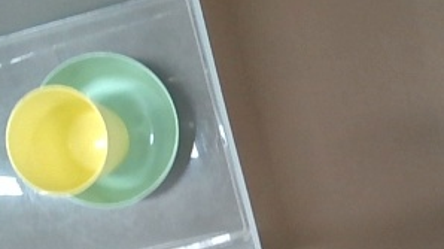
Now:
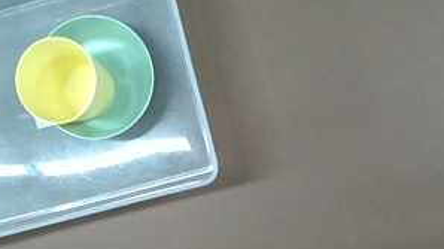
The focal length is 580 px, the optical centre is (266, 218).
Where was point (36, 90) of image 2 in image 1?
[32, 148]
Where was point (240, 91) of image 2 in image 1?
[284, 142]
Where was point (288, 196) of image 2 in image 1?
out of view
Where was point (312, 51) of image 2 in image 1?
[373, 94]
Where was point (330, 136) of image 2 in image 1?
[393, 197]
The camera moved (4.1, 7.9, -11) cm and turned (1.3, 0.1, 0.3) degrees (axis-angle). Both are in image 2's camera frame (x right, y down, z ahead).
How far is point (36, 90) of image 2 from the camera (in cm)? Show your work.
Same point in image 1: (32, 148)
Lens distortion: small
Without the rotation = (32, 148) rotated by (-1.3, -0.1, -0.3) degrees = (31, 162)
Disparity in y = 162 − 90 = 72 px
Pixels from centre = 162 − 218 = -56 px
Depth = (focal length × move down − pixels from centre × move ahead) / disparity = (580 × 7.9 − (-56) × (-11)) / 72 = (4582 − 616) / 72 = 3966 / 72 = 55.1 cm
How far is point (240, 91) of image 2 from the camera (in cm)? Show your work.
Same point in image 1: (284, 142)
Lens distortion: small
Without the rotation = (284, 142) rotated by (-1.3, -0.1, -0.3) degrees = (283, 155)
Disparity in y = 155 − 91 = 64 px
Pixels from centre = 155 − 218 = -63 px
Depth = (focal length × move down − pixels from centre × move ahead) / disparity = (580 × 7.9 − (-63) × (-11)) / 64 = (4582 − 693) / 64 = 3889 / 64 = 60.8 cm
